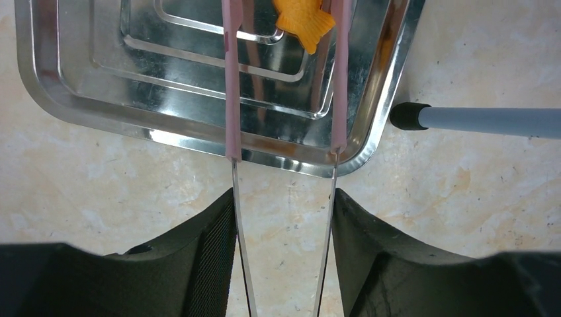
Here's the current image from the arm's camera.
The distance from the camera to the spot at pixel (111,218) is 244 millimetres.
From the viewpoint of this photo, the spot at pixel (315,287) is 261 millimetres away.
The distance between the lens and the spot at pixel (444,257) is 63 millimetres.
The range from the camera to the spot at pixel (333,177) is 221 millimetres.
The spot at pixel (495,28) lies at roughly 194 millimetres from the camera.
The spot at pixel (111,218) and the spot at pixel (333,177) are 192 millimetres apart.
